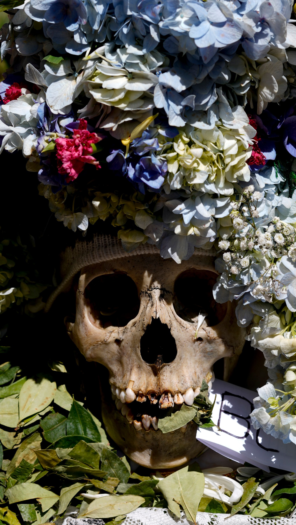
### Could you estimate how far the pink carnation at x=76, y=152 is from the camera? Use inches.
The camera is 16.8 in from the pink carnation at x=76, y=152.

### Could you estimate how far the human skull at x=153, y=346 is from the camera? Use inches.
The camera is 20.1 in from the human skull at x=153, y=346.

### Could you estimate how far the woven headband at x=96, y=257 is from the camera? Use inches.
The camera is 19.7 in from the woven headband at x=96, y=257.

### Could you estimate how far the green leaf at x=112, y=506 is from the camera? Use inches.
The camera is 19.3 in from the green leaf at x=112, y=506.

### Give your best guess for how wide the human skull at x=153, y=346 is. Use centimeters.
12.4 cm or so.

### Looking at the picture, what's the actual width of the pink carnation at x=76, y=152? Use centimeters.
Best guess: 3.9 cm.

